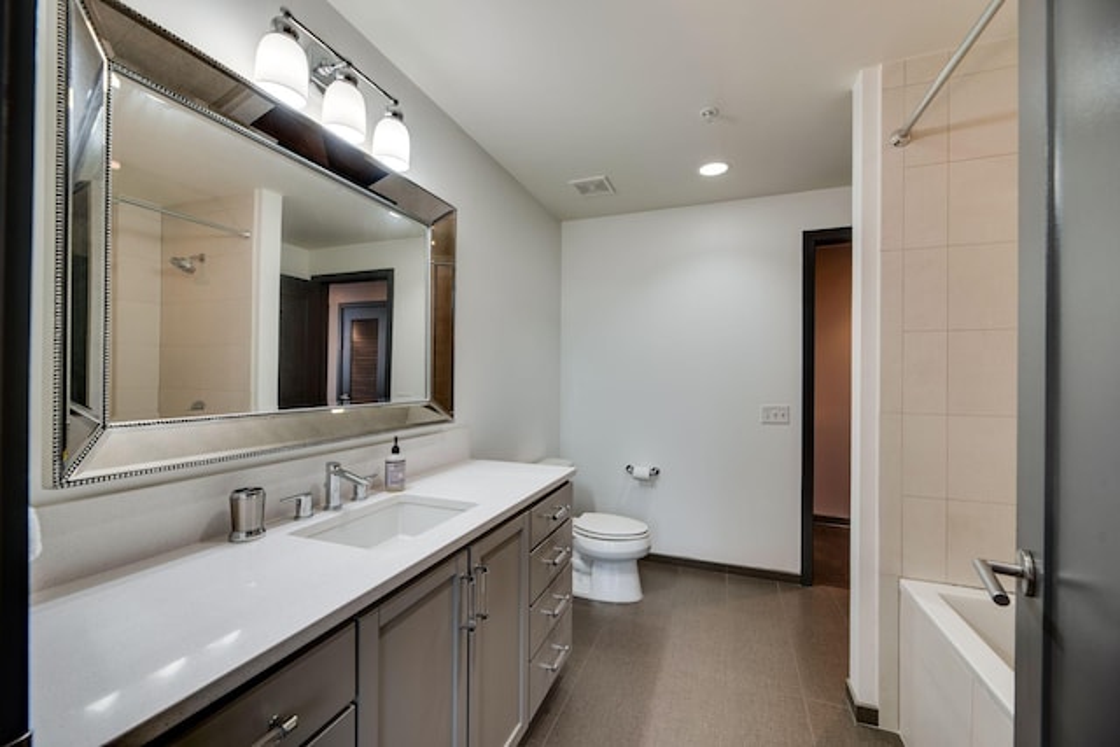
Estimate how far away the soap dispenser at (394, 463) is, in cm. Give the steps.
Edge pixels: (395, 435), (395, 491)
True size ≈ 19.6 cm
Size in pixels = 491 − 435 = 56 px
Focal length ≈ 450 px
Depth = focal length × true size ÷ size in pixels = 450 × 19.6 ÷ 56 = 157.5 cm
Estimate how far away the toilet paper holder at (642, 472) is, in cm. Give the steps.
Edge pixels: (624, 471), (660, 473)
True size ≈ 25.3 cm
Size in pixels = √((660 − 624)² + (473 − 471)²) = 36 px
Depth = focal length × true size ÷ size in pixels = 450 × 25.3 ÷ 36 = 316.2 cm
